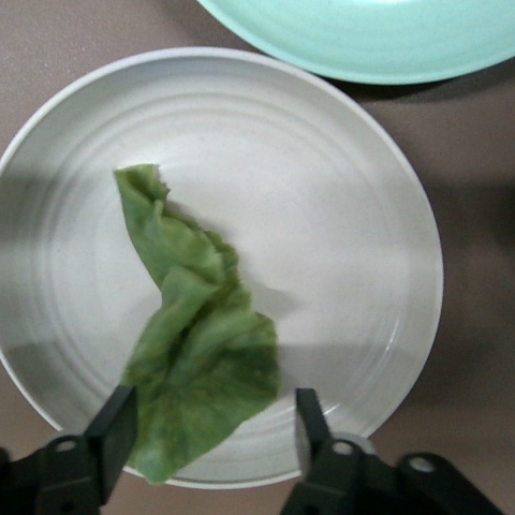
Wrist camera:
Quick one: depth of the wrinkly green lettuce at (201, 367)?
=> 7.2 inches
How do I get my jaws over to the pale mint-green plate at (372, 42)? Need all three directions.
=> right: 2.3 inches, up: 5.6 inches and back: 0.0 inches
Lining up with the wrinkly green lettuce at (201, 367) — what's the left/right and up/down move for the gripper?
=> left: 0.3 inches and up: 0.6 inches
